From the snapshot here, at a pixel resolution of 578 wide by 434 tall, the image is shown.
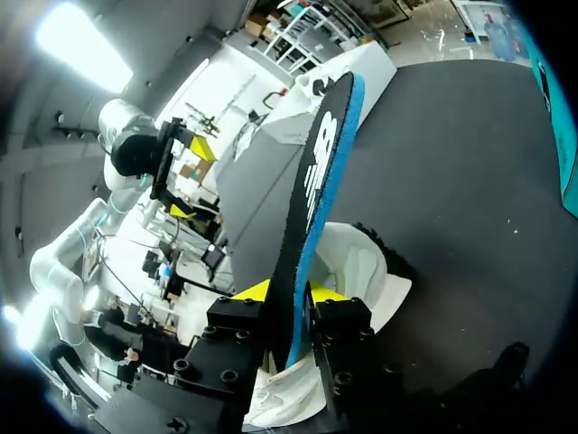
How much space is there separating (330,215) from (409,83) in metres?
0.333

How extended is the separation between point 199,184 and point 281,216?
4.197m

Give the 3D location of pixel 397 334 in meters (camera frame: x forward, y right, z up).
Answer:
(0.137, 0.104, -0.118)

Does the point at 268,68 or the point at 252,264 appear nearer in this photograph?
the point at 252,264

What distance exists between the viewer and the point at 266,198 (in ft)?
1.717

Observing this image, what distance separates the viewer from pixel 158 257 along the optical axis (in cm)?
404.9

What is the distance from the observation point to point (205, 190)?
4194 mm

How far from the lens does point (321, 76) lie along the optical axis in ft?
1.445

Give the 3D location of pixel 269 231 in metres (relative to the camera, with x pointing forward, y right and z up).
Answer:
(0.427, -0.047, -0.040)

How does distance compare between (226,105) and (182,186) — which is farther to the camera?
(182,186)

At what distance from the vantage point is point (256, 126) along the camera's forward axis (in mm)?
1279

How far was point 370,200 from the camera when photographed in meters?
0.248

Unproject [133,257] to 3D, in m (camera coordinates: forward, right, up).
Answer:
(3.633, -4.093, -1.146)

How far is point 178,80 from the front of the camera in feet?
10.407

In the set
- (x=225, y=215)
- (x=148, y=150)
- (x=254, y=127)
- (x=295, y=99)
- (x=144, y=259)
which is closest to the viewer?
(x=148, y=150)

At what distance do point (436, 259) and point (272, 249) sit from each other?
29.9cm

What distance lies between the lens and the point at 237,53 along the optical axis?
11.287 feet

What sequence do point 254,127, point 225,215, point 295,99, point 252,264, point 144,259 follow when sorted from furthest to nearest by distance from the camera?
point 144,259 → point 254,127 → point 225,215 → point 295,99 → point 252,264

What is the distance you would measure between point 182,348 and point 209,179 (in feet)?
11.831

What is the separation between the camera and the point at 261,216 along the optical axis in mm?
495

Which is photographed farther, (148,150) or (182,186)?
(182,186)

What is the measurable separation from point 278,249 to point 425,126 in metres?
0.338

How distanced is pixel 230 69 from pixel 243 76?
0.395 m
